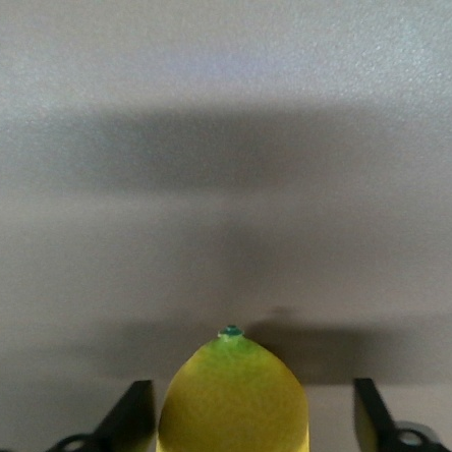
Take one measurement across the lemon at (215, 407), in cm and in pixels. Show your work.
True size ≈ 5.3 cm
Edge pixels: (163, 407), (306, 407)
Apparent size = 306 - 163 = 143 px
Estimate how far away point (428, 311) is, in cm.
15.6
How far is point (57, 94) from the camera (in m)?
0.141
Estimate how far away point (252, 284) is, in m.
0.159
